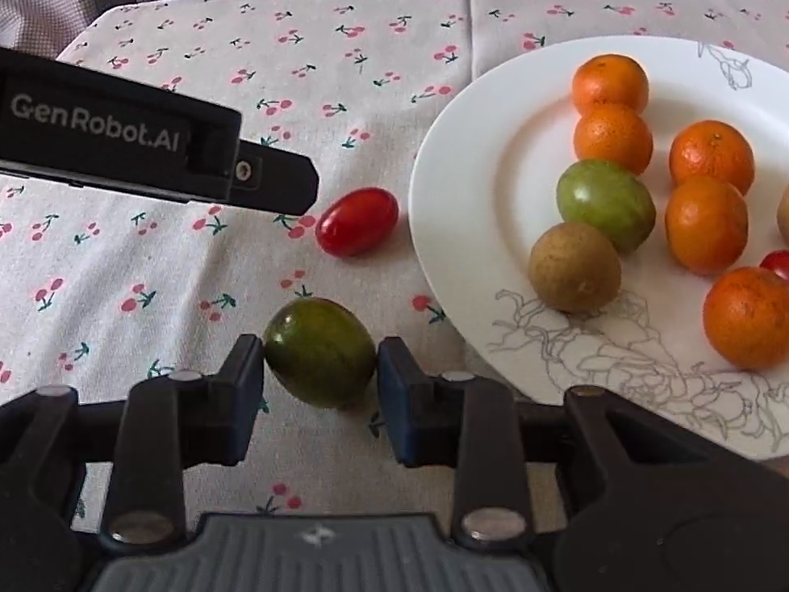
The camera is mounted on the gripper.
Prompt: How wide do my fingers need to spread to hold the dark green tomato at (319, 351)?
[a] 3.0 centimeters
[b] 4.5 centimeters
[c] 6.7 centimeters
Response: a

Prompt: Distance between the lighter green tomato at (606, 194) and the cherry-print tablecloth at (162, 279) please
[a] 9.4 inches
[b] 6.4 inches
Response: b

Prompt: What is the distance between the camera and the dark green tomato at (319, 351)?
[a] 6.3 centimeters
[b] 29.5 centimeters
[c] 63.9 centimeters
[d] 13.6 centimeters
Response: d

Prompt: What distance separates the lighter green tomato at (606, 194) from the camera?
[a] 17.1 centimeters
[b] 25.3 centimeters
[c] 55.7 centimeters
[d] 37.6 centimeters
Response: a

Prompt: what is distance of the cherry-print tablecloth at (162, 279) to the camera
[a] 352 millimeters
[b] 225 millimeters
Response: b

